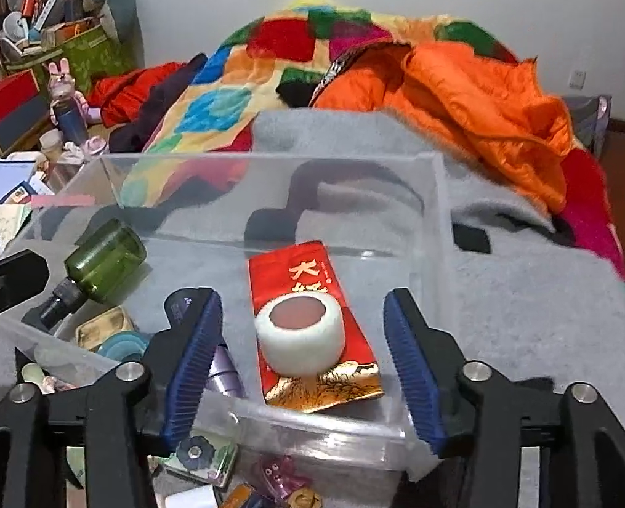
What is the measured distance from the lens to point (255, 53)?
0.723 m

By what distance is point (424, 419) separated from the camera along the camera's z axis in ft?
0.257

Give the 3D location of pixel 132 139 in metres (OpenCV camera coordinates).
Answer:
(-0.446, -0.273, 0.832)

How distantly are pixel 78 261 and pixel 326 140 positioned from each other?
261 mm

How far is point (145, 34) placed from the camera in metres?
1.585

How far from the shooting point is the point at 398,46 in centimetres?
44.4

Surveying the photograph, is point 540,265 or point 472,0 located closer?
point 540,265

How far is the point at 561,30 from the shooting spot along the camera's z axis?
4.073 ft

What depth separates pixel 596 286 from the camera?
22.5 cm

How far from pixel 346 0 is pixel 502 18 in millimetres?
716

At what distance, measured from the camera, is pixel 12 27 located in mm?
1222

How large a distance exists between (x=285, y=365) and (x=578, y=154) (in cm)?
67.7

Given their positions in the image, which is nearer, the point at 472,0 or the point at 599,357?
the point at 599,357

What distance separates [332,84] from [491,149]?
0.827 ft

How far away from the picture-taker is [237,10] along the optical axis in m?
1.472

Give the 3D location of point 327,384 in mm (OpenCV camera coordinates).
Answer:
(7, 61, 171)

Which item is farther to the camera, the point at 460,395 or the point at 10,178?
the point at 10,178
